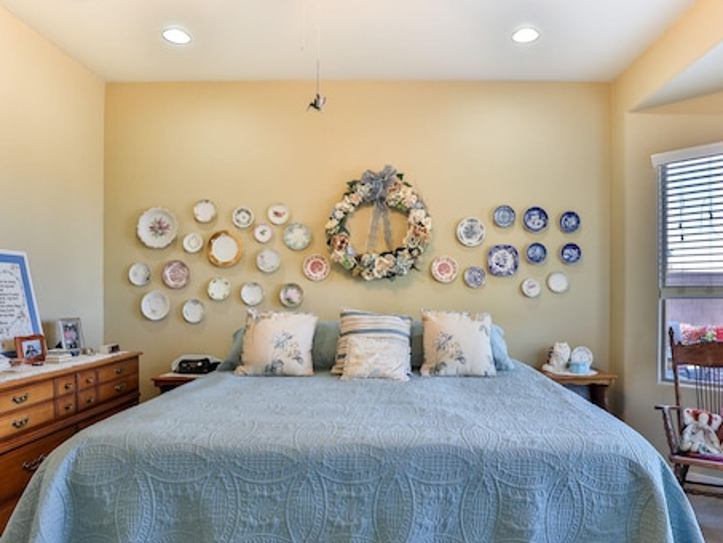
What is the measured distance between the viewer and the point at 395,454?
136cm

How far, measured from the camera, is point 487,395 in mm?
2015

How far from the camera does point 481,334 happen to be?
254 centimetres

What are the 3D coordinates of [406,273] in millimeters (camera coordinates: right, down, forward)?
(334, 25, 3152)

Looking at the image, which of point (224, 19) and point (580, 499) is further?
point (224, 19)

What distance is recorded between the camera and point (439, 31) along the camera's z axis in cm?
262

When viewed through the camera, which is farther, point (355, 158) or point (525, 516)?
point (355, 158)

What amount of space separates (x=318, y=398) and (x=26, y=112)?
242cm

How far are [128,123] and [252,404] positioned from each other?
8.47 feet

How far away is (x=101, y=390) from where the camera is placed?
2.60 m

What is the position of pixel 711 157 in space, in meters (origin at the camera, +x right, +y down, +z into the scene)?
(2.26, -0.73, 2.72)

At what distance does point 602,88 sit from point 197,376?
11.5ft

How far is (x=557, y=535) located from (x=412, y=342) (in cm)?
154

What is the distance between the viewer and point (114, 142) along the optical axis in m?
3.41

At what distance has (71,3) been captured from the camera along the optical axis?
8.25 ft

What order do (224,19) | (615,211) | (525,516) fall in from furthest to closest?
(615,211) > (224,19) > (525,516)

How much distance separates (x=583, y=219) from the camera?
3128 millimetres

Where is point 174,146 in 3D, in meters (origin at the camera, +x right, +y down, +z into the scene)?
(-1.36, -0.91, 3.37)

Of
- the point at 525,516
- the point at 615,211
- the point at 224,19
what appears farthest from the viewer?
the point at 615,211

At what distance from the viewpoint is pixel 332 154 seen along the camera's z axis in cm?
328

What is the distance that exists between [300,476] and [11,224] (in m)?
2.36

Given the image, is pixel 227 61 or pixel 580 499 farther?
pixel 227 61

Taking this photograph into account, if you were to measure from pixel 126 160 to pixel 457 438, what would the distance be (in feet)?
10.4
